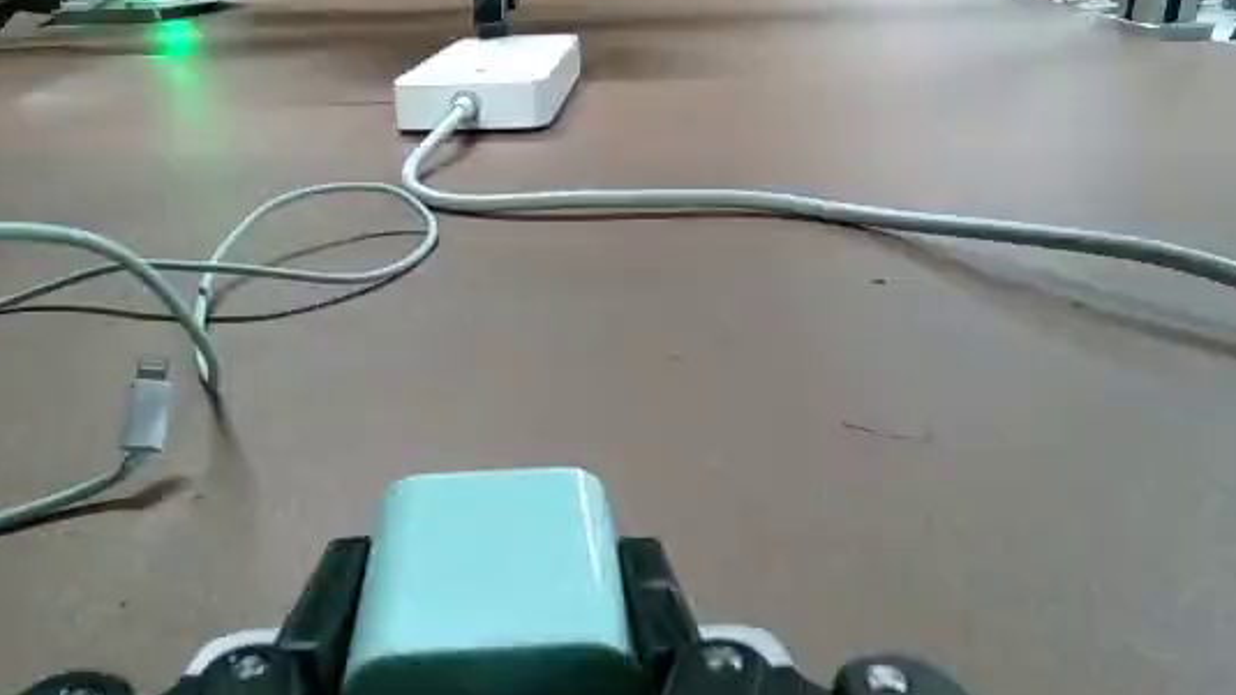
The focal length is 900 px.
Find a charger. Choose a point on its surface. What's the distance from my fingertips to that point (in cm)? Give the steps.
Where the fingertips would meet: at (504, 575), depth ~ 15.6 cm
Charger: at (490, 673), depth ~ 11.7 cm
Forward = object depth - fingertip depth = 11.7 - 15.6 = -3.9 cm
Right of the fingertips ~ 0.0 cm
Down from the fingertips ~ -0.1 cm
Straight-line distance = sqrt(forward**2 + right**2 + down**2) = sqrt((-3.9)**2 + 0.0**2 + (-0.1)**2) = 3.9 cm
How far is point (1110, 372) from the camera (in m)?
0.23
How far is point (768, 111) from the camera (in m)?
0.50
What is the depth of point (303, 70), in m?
0.71
